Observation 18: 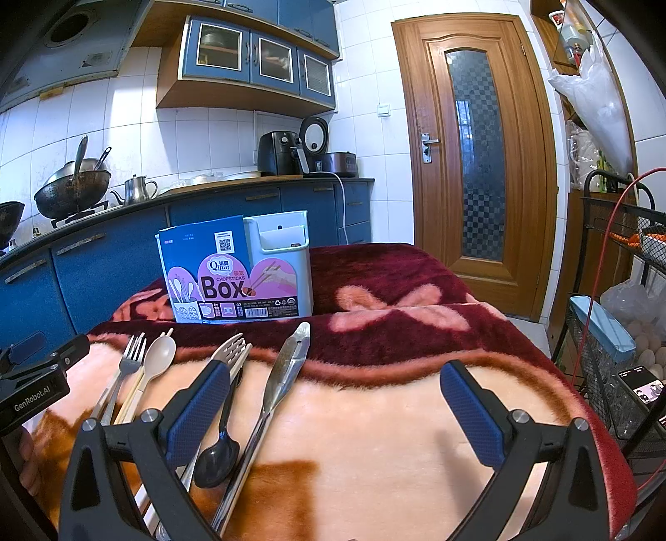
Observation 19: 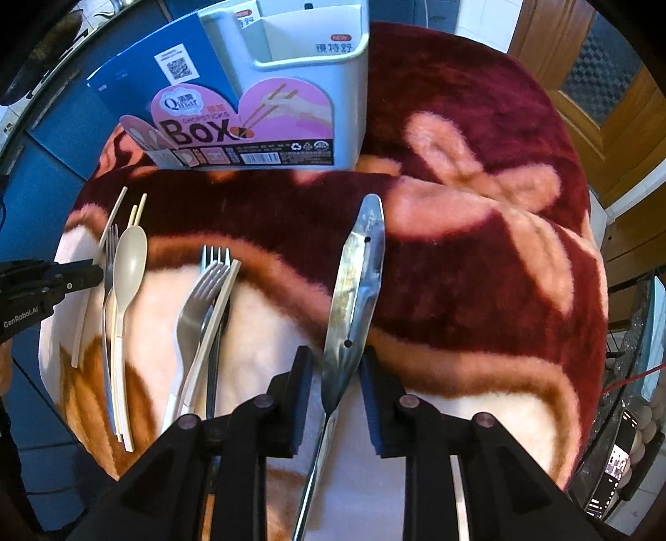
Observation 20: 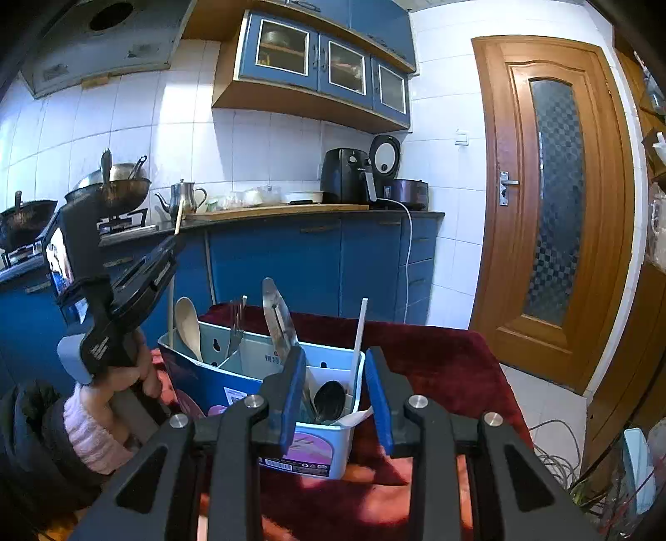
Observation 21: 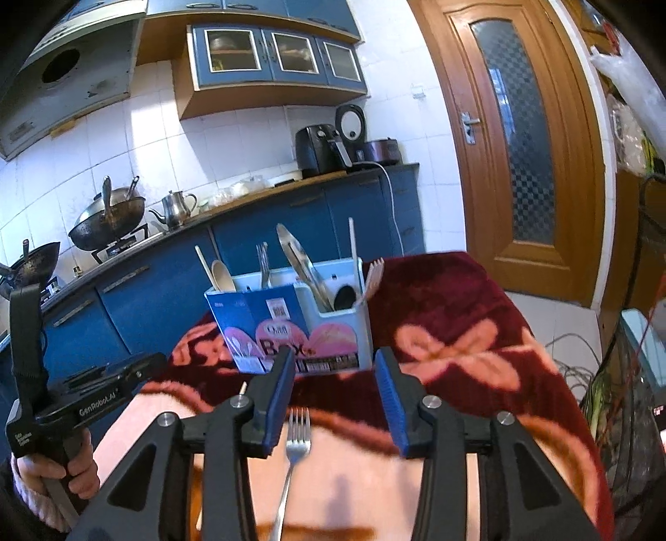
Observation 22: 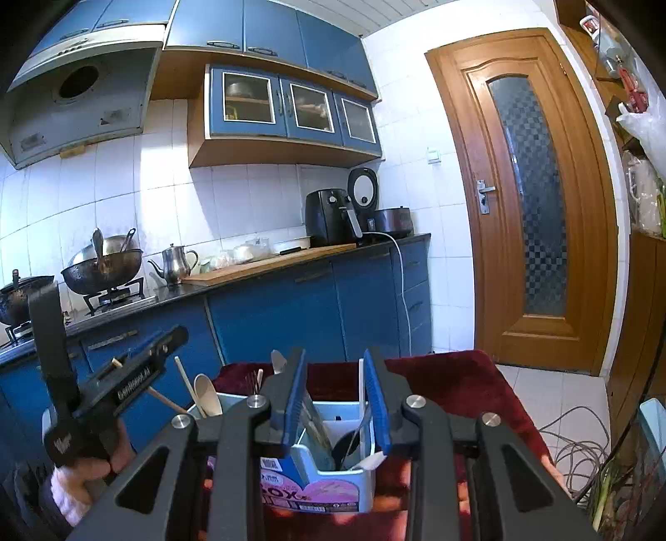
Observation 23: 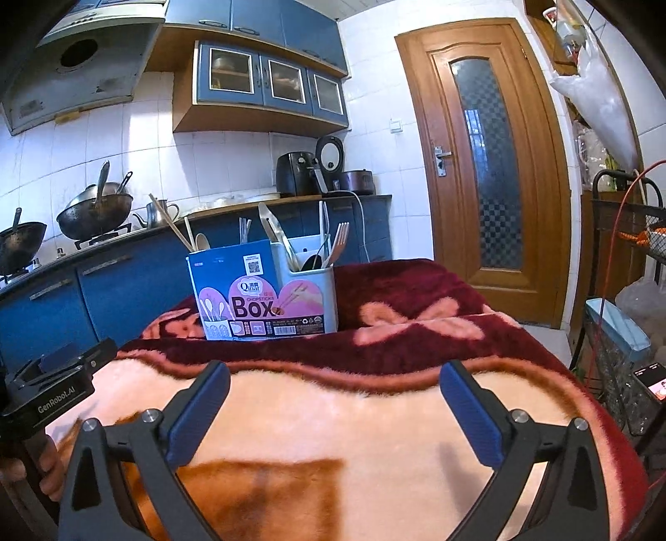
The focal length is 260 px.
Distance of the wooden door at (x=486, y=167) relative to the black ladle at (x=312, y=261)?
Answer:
It's about 133.3 centimetres.
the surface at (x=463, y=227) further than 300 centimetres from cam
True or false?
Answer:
False.
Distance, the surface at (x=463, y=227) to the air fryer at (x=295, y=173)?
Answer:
~97.8 centimetres
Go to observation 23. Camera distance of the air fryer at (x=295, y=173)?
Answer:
Close to 122.3 centimetres.
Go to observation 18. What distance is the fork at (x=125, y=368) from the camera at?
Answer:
I'd say 18.4 centimetres.
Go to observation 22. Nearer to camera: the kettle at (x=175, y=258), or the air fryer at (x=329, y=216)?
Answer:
The kettle is nearer.
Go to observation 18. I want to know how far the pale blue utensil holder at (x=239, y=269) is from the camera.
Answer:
Maybe 25.8 centimetres.
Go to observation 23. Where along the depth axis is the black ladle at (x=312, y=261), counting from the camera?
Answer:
Depth: 32.2 centimetres.
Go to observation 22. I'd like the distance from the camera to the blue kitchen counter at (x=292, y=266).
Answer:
That's 80.7 centimetres.
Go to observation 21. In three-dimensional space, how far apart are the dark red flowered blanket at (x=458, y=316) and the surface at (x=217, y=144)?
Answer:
About 130.1 centimetres, straight-line.
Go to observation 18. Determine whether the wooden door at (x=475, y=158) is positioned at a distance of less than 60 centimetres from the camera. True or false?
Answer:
False.
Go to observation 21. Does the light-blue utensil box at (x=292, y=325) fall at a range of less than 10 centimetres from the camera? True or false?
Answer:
False.
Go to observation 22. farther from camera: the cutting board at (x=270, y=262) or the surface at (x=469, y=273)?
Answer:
That's the surface at (x=469, y=273).
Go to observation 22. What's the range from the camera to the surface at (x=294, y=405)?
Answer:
The depth is 8.3 centimetres.
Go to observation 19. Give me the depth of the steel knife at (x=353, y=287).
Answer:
The depth is 11.3 centimetres.
